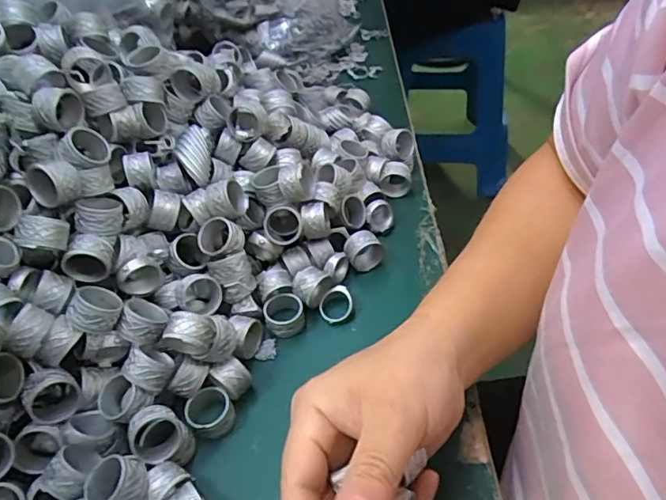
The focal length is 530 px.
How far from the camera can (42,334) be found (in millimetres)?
308

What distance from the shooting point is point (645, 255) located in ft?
0.635

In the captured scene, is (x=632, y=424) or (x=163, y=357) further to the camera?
(x=163, y=357)

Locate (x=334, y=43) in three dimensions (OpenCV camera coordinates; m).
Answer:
(0.002, -0.240, 0.615)

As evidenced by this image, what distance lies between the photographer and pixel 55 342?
1.022ft

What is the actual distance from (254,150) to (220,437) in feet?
0.671

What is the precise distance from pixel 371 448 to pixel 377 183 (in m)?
0.279

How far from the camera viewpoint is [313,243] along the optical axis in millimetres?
399

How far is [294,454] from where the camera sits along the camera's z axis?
236mm

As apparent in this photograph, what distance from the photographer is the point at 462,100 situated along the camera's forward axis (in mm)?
1530

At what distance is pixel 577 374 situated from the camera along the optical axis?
22.7 centimetres

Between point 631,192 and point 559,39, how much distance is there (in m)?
1.907

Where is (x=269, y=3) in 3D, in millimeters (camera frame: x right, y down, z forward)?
(-68, -262, 568)

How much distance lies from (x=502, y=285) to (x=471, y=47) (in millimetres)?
986

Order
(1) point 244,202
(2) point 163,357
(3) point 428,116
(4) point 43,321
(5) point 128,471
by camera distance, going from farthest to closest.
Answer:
(3) point 428,116 → (1) point 244,202 → (2) point 163,357 → (4) point 43,321 → (5) point 128,471

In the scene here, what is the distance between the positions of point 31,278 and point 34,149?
0.082 metres

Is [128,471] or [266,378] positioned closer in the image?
[128,471]

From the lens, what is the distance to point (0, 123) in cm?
33.5

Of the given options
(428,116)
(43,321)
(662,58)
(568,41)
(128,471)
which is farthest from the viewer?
(568,41)

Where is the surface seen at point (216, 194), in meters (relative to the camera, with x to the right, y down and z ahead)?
(-0.080, -0.038, 0.370)

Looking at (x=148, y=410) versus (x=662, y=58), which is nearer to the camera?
(x=662, y=58)

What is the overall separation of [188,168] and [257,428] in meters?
0.183

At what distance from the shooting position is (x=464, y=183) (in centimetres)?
135.7
